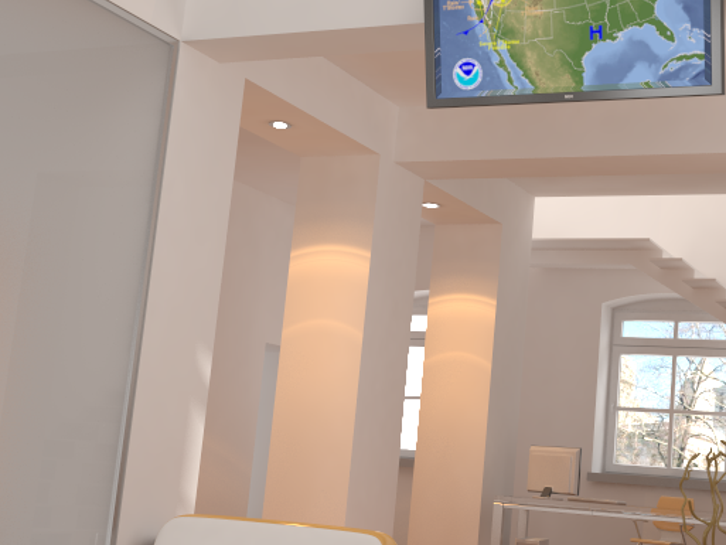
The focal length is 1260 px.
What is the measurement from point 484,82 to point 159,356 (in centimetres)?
222

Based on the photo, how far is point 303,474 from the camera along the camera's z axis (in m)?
8.45

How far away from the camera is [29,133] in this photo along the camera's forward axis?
18.9 feet

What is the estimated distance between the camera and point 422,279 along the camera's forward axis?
42.5 feet

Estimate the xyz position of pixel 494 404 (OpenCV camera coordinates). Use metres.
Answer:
(1.10, 1.10, 10.42)

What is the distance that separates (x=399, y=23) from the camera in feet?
19.9

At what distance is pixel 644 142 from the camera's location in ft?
26.0

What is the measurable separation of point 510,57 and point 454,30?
0.30m

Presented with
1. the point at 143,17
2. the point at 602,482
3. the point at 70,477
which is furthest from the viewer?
the point at 602,482

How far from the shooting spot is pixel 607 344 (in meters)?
12.2

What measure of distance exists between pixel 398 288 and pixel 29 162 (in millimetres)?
3605

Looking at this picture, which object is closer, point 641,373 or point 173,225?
point 173,225

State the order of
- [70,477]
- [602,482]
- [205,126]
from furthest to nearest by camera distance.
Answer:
[602,482] → [205,126] → [70,477]

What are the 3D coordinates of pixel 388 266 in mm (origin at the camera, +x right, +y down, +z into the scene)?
(180, -40, 8732)

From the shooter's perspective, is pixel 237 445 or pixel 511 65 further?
pixel 237 445

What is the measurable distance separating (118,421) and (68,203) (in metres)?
1.11

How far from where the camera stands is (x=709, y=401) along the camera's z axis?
44.0 feet

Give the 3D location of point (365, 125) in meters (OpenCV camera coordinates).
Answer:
(0.02, -0.99, 8.43)

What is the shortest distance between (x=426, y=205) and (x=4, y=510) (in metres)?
5.09

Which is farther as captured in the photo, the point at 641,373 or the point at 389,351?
the point at 641,373

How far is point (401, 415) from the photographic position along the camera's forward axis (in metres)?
8.92

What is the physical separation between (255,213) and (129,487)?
19.5 ft

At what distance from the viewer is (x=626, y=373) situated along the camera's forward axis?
13.9m
